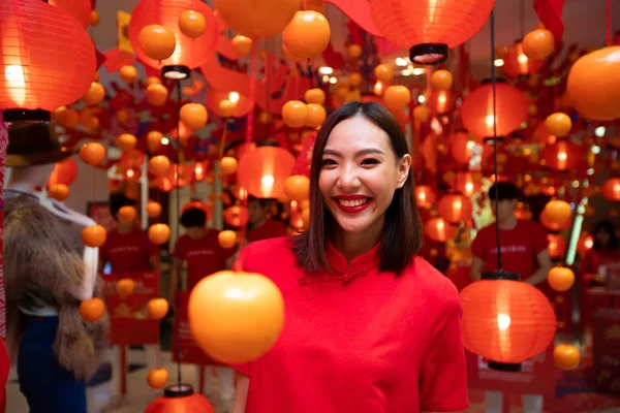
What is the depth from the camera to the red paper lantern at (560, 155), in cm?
354.3
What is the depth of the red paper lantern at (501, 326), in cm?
168.5
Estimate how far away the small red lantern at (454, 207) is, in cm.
374.2
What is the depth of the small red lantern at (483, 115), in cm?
262.7
